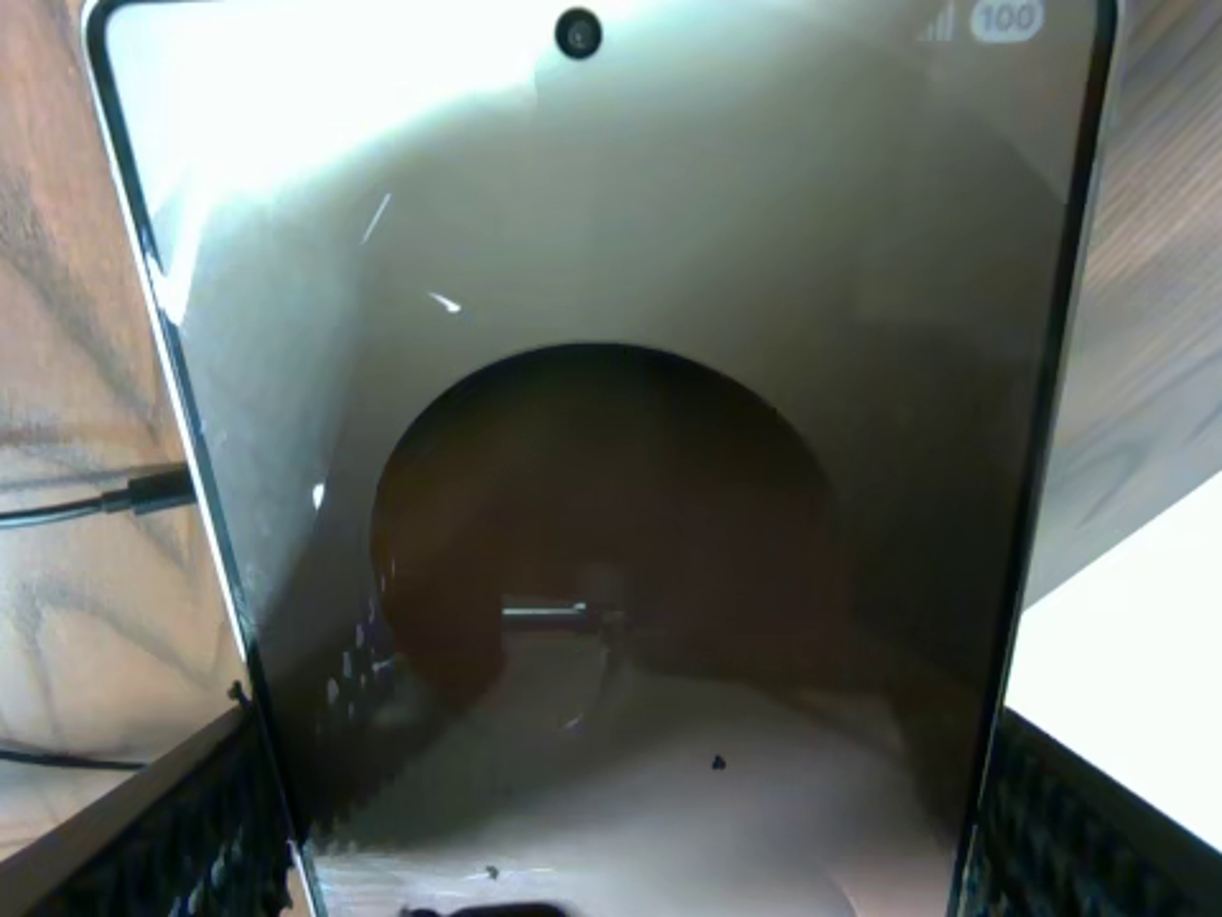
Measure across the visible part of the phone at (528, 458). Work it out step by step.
Physical size ≈ 8.6 cm
Edge pixels: (189, 458), (1042, 458)
Size in the image = 1042 − 189 = 853 px
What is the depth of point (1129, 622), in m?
0.54
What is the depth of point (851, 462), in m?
0.08
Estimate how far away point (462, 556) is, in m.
0.09
